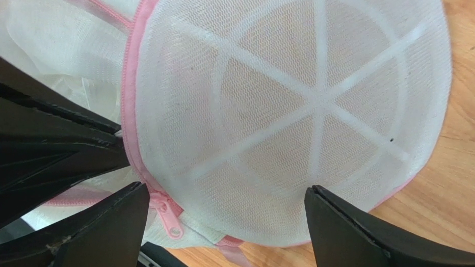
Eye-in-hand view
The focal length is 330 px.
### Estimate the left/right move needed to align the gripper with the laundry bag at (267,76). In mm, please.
right 18 mm

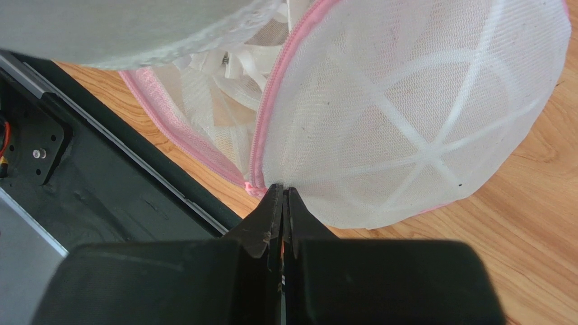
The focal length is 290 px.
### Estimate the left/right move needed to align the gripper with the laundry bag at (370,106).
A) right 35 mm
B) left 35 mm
A

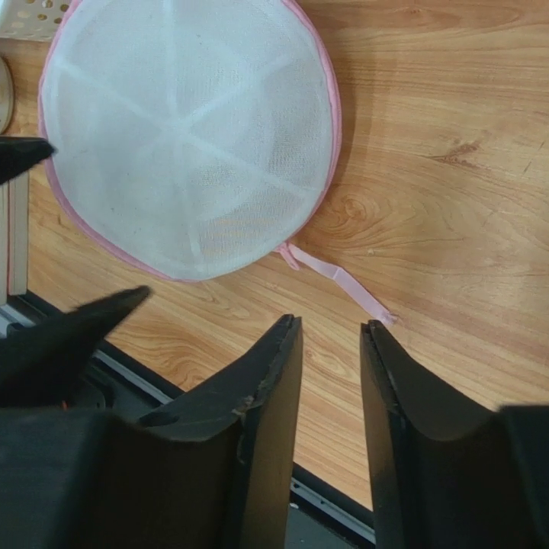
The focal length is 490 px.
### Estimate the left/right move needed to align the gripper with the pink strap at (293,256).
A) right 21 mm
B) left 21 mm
B

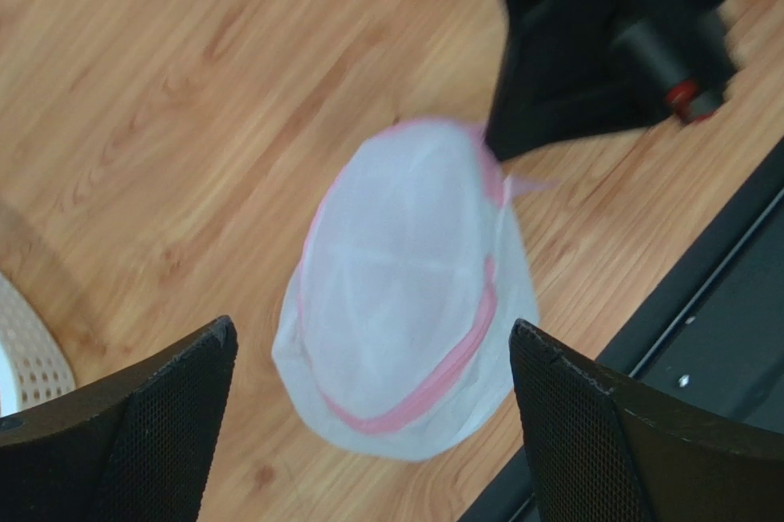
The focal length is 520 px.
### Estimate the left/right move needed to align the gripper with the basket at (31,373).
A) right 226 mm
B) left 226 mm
B

